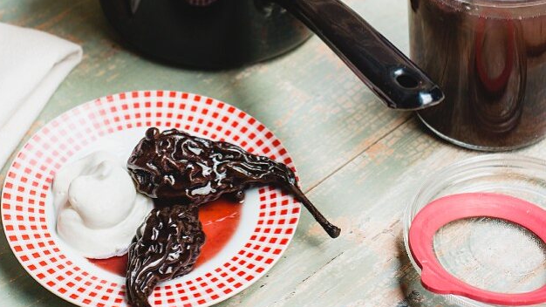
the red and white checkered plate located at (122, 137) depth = 39.7 inches
